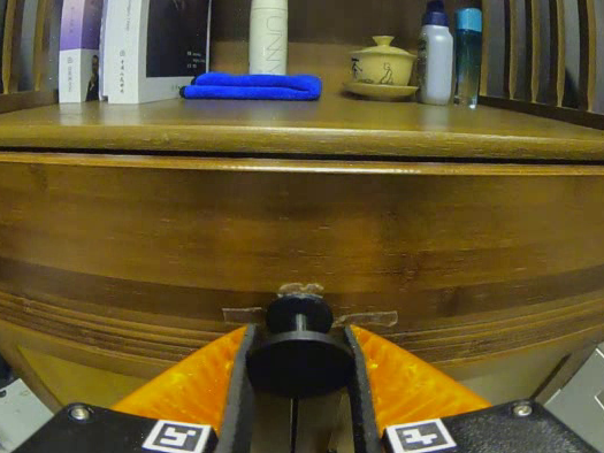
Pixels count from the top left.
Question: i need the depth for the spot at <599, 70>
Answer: Its depth is about 24.6 centimeters.

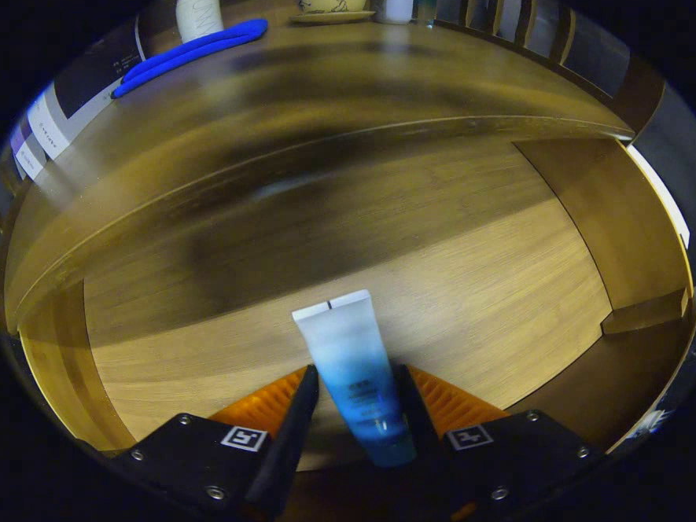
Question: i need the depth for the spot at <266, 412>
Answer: Its depth is about 9.2 centimeters.

